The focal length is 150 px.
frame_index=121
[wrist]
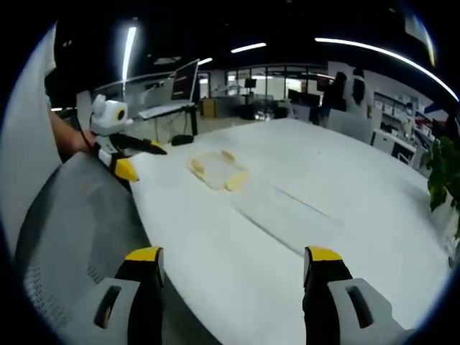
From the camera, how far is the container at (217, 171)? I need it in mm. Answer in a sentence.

The container at (217, 171) has a depth from the camera of 400 millimetres.

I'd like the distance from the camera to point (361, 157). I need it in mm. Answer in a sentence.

Measured from the camera, point (361, 157) is 509 millimetres away.

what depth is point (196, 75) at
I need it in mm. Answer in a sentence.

Relative to the camera, point (196, 75) sits at a depth of 631 millimetres.

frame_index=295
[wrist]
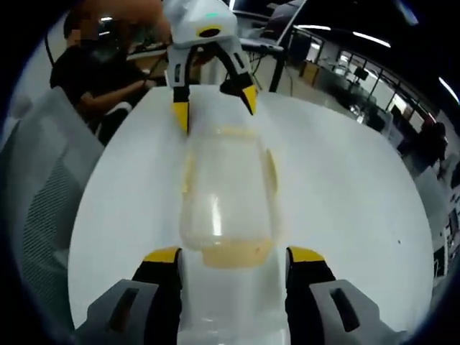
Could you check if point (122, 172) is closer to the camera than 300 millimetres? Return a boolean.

True

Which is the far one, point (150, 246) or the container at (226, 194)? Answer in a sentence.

In this photo, of point (150, 246) and the container at (226, 194), the more distant one is the container at (226, 194).

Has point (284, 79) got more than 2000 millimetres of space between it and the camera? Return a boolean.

True

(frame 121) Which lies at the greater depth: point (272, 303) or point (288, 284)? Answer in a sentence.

When point (272, 303) and point (288, 284) are compared by camera distance, the farther is point (288, 284).

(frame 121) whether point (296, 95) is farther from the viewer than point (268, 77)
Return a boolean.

False

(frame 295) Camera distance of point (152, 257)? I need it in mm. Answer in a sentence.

The estimated depth of point (152, 257) from the camera is 83 millimetres.

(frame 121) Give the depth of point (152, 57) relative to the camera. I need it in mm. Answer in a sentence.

Relative to the camera, point (152, 57) sits at a depth of 3506 millimetres.

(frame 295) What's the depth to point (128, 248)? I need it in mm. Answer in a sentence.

The camera is separated from point (128, 248) by 122 millimetres.

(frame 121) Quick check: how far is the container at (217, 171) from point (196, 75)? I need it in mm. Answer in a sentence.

In the real scene, the container at (217, 171) and point (196, 75) are separated by 567 millimetres, point to point.

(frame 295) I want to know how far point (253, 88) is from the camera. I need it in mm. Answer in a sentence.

In camera coordinates, point (253, 88) has a depth of 190 millimetres.

